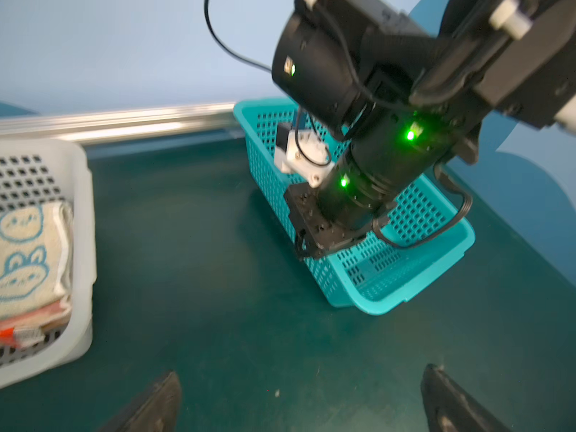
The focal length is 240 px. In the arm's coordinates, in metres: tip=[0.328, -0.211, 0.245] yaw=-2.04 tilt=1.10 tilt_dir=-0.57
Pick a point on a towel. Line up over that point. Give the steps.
Towel: pixel (14, 246)
Where the gripper would land: (256, 395)
Error right in the picture ≈ -0.278 m
Error up in the picture ≈ 0.125 m
Picture right, in the arm's axes = (cos(yaw), sin(yaw)) = (cos(-2.04), sin(-2.04)) = (-0.452, -0.892)
Picture up, in the arm's axes = (-sin(yaw), cos(yaw)) = (0.892, -0.452)
Move = error right × picture right + error up × picture up = -0.278 × (-0.452, -0.892) + 0.125 × (0.892, -0.452) = (0.237, 0.191) m
Target = tip + move = (0.328, -0.211) + (0.237, 0.191) = (0.565, -0.020) m
Distance to move = √(0.237² + 0.191²) = 0.304 m
Lined up already (within 0.02 m)? 0.304 ≥ 0.02, so no
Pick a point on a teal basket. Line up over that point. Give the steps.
Teal basket: pixel (372, 276)
Where the gripper would land: (256, 395)
Error right in the picture ≈ 0.169 m
Error up in the picture ≈ 0.149 m
Picture right, in the arm's axes = (cos(yaw), sin(yaw)) = (cos(-2.04), sin(-2.04)) = (-0.452, -0.892)
Picture up, in the arm's axes = (-sin(yaw), cos(yaw)) = (0.892, -0.452)
Move = error right × picture right + error up × picture up = 0.169 × (-0.452, -0.892) + 0.149 × (0.892, -0.452) = (0.057, -0.218) m
Target = tip + move = (0.328, -0.211) + (0.057, -0.218) = (0.385, -0.429) m
Distance to move = √(0.057² + (-0.218)²) = 0.225 m
Lined up already (within 0.02 m)? 0.225 ≥ 0.02, so no
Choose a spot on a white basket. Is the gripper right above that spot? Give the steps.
White basket: pixel (40, 171)
Where the gripper would land: (256, 395)
Error right in the picture ≈ -0.292 m
Error up in the picture ≈ 0.214 m
Picture right, in the arm's axes = (cos(yaw), sin(yaw)) = (cos(-2.04), sin(-2.04)) = (-0.452, -0.892)
Picture up, in the arm's axes = (-sin(yaw), cos(yaw)) = (0.892, -0.452)
Move = error right × picture right + error up × picture up = -0.292 × (-0.452, -0.892) + 0.214 × (0.892, -0.452) = (0.323, 0.164) m
Target = tip + move = (0.328, -0.211) + (0.323, 0.164) = (0.651, -0.047) m
Distance to move = √(0.323² + 0.164²) = 0.362 m
Lined up (within 0.02 m)? 0.362 ≥ 0.02, so no
